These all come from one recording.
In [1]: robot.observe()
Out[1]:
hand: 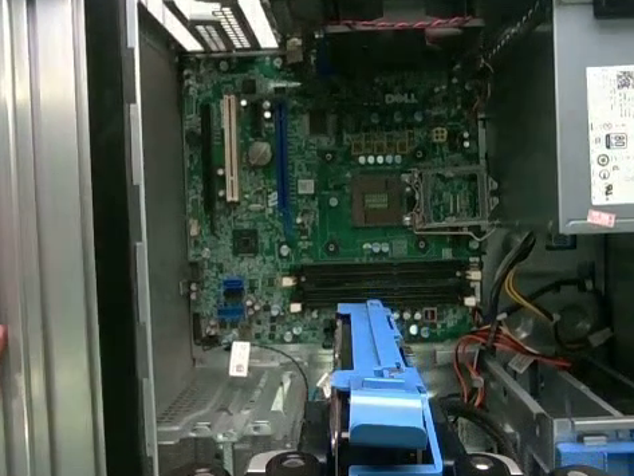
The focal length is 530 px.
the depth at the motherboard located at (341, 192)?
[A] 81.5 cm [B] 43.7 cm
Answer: [B] 43.7 cm
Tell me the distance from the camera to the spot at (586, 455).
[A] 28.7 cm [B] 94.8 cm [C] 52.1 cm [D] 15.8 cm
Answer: [A] 28.7 cm
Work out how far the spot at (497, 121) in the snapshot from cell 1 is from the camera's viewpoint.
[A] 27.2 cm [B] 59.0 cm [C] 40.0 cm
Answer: [C] 40.0 cm
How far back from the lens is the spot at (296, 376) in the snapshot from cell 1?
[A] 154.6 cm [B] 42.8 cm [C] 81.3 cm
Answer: [B] 42.8 cm
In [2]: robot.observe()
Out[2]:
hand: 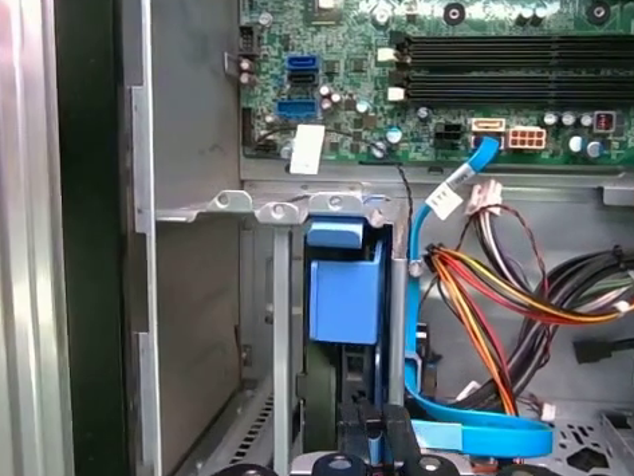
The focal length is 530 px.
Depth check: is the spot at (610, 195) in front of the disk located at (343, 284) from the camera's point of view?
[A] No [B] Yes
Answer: [A] No
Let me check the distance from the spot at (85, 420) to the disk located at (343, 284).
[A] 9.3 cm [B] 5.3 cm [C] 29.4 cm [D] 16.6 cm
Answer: [A] 9.3 cm
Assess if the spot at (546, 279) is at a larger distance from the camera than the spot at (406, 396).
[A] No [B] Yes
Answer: [B] Yes
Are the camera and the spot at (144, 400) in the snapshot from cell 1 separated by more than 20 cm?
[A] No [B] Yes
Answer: [B] Yes
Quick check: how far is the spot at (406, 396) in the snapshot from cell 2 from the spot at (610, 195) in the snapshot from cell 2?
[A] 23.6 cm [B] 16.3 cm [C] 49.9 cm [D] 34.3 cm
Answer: [B] 16.3 cm
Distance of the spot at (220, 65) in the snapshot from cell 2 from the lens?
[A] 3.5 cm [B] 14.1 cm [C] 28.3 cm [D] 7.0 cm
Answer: [C] 28.3 cm
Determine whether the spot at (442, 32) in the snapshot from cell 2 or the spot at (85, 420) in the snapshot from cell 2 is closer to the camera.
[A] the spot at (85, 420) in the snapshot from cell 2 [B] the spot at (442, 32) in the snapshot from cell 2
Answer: [A] the spot at (85, 420) in the snapshot from cell 2
